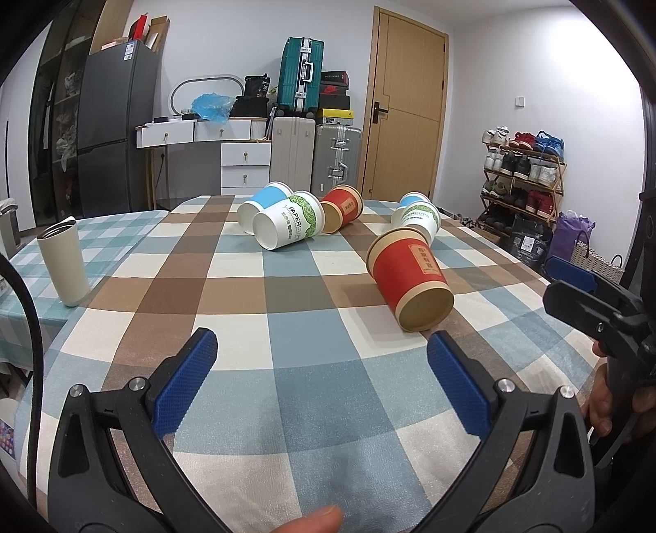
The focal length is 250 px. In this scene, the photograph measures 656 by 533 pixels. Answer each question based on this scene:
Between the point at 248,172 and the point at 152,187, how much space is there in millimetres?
951

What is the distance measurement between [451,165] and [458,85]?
1101 millimetres

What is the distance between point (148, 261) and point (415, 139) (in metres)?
2.987

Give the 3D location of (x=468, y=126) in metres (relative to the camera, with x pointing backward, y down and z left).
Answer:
(-2.255, -1.535, -1.698)

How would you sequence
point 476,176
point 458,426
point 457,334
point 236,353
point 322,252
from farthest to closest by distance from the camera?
point 476,176
point 322,252
point 457,334
point 236,353
point 458,426

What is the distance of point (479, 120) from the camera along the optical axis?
6.814 feet

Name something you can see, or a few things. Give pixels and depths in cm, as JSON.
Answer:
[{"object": "green-leaf cup", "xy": [289, 224], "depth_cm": 35.6}]

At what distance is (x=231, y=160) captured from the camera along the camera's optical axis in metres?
1.793

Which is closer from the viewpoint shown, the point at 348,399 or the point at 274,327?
the point at 348,399

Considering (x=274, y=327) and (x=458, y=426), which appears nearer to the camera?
(x=458, y=426)

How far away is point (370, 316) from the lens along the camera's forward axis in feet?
0.815

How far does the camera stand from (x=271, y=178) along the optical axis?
1.957 m

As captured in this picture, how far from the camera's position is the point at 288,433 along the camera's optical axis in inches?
5.04

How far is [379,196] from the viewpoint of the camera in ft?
9.279

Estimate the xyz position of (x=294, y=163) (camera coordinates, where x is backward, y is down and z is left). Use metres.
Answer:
(-1.952, -0.784, 0.224)

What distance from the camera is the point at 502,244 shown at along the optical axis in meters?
1.761

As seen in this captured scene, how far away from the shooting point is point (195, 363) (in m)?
0.086

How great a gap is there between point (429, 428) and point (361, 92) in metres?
2.826
